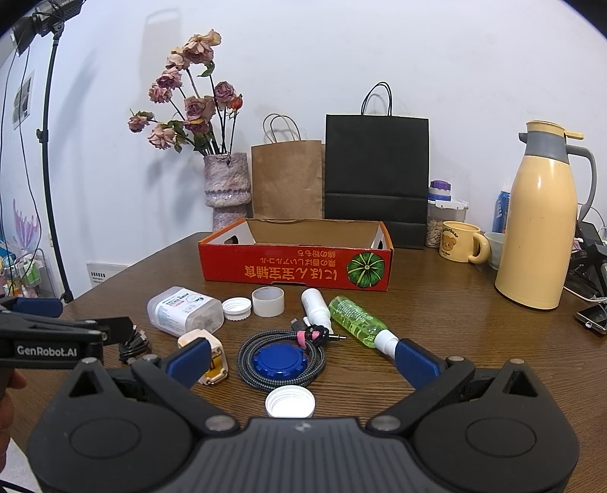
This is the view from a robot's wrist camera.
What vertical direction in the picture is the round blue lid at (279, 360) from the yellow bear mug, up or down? Down
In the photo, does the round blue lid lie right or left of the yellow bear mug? Left
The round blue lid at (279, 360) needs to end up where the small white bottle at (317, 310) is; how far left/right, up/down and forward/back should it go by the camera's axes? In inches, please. Right by 1.6 in, up by 1.6 in and forward by 3.0 in
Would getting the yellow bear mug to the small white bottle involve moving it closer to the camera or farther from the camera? Closer
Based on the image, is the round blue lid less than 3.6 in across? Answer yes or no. Yes
